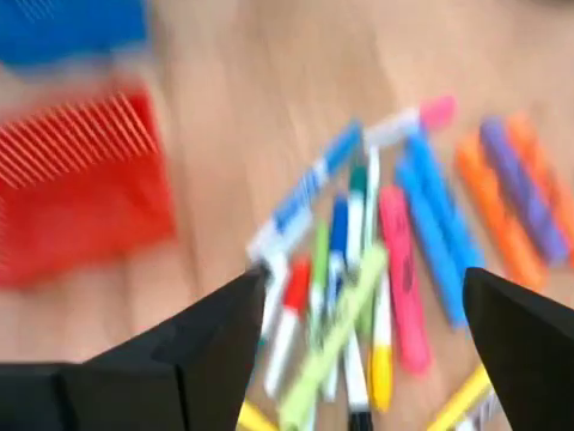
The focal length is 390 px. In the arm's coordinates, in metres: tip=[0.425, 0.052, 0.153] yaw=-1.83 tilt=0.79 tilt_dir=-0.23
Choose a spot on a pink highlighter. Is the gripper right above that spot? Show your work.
Pink highlighter: at (395, 214)
Going straight down, the gripper lands at: (349, 343)
Offset right in the image ≈ 0.035 m
Offset up in the image ≈ 0.086 m
Image right, in the arm's axes = (cos(yaw), sin(yaw)) = (cos(-1.83), sin(-1.83)) = (-0.256, -0.967)
Image up, in the arm's axes = (-sin(yaw), cos(yaw)) = (0.967, -0.256)
Move = offset right × image right + offset up × image up = 0.035 × (-0.256, -0.967) + 0.086 × (0.967, -0.256) = (0.074, -0.056) m
Target = tip + move = (0.425, 0.052) + (0.074, -0.056) = (0.499, -0.004) m
Distance to move = √(0.074² + (-0.056)²) = 0.093 m
Lined up (within 0.02 m)? 0.093 ≥ 0.02, so no
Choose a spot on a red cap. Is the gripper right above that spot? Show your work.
Red cap: at (295, 295)
Going straight down, the gripper lands at: (349, 343)
Offset right in the image ≈ -0.034 m
Offset up in the image ≈ 0.031 m
Image right, in the arm's axes = (cos(yaw), sin(yaw)) = (cos(-1.83), sin(-1.83)) = (-0.256, -0.967)
Image up, in the arm's axes = (-sin(yaw), cos(yaw)) = (0.967, -0.256)
Move = offset right × image right + offset up × image up = -0.034 × (-0.256, -0.967) + 0.031 × (0.967, -0.256) = (0.039, 0.025) m
Target = tip + move = (0.425, 0.052) + (0.039, 0.025) = (0.464, 0.077) m
Distance to move = √(0.039² + 0.025²) = 0.046 m
Lined up (within 0.02 m)? 0.046 ≥ 0.02, so no
